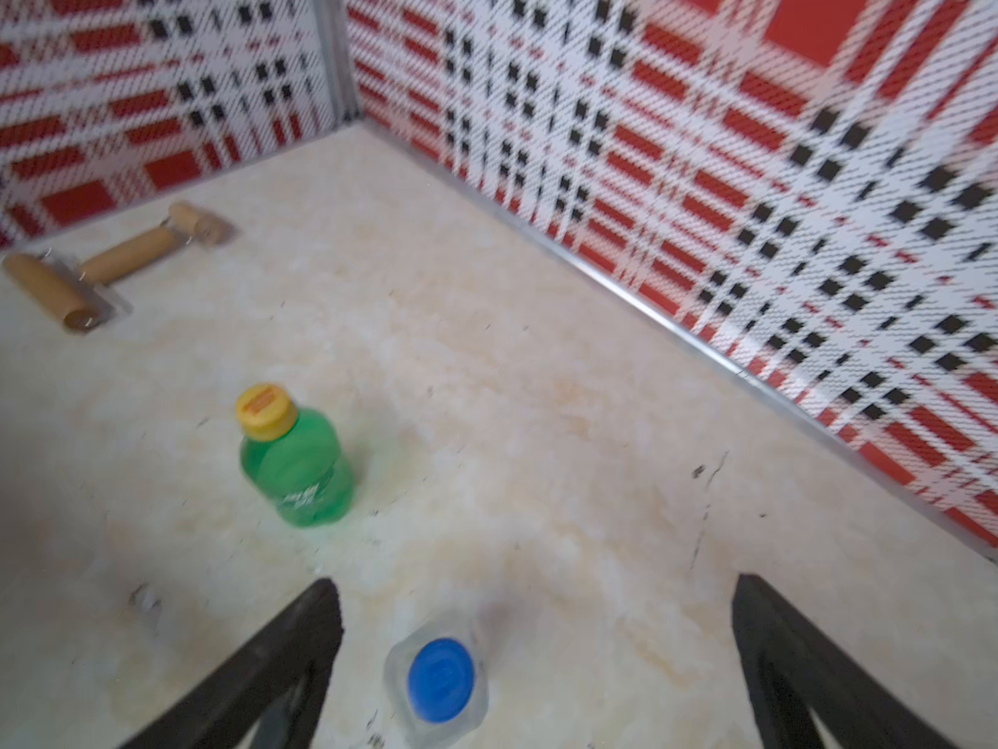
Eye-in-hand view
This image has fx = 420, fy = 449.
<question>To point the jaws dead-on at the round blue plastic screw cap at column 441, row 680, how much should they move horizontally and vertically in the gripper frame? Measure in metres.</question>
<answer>The gripper should go 0.049 m left and 0.131 m down.</answer>
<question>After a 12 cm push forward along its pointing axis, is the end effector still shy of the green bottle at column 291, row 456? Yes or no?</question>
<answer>Yes.</answer>
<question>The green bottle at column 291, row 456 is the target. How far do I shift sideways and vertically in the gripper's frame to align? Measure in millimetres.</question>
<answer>To line the gripper up with the green bottle at column 291, row 456 in its own frame, it should move 170 mm left and 89 mm down.</answer>
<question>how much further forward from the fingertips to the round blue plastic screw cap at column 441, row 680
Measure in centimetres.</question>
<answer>Still 5.7 cm.</answer>
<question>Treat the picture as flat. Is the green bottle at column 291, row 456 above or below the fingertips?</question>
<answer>The green bottle at column 291, row 456 appears above the fingertips in the picture.</answer>
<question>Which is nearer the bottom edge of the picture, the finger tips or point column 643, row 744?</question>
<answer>Point column 643, row 744 is nearer the bottom of the picture than the finger tips.</answer>
